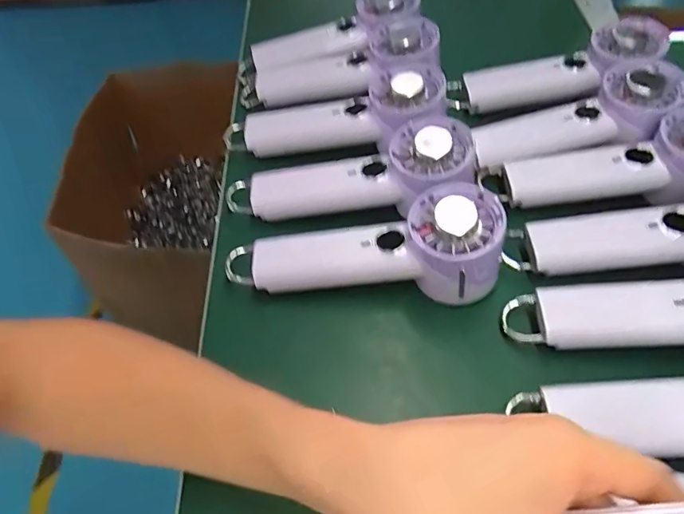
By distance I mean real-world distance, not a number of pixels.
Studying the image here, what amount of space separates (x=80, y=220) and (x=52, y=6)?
0.901 m

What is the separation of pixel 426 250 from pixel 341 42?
0.851ft

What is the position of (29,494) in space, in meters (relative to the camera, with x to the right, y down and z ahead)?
(-0.208, 0.158, 0.327)

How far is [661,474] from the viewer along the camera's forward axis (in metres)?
0.185

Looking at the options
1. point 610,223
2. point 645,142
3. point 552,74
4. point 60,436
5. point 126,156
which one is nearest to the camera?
point 60,436

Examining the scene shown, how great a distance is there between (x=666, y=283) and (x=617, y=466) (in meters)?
0.183

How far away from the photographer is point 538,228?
1.187ft

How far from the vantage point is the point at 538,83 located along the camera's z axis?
0.451m

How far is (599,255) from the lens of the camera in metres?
0.350

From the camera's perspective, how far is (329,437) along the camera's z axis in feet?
0.651

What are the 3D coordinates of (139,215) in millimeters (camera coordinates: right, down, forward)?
(-456, -94, 1102)

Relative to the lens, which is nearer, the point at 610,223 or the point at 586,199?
the point at 610,223

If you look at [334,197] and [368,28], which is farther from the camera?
[368,28]

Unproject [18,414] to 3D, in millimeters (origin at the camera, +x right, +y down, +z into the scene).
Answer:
(-175, 85, 265)

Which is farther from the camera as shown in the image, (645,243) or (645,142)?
(645,142)

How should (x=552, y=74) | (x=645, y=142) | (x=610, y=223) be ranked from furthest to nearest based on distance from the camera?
(x=552, y=74) → (x=645, y=142) → (x=610, y=223)

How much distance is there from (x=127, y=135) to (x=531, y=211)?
97.5 centimetres

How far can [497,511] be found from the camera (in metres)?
0.165

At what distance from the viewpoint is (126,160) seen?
1167 mm

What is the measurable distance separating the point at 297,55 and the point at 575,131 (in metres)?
0.264

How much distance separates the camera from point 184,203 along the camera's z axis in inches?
44.70

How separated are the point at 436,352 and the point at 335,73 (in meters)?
0.278

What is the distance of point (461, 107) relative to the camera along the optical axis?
47.0cm
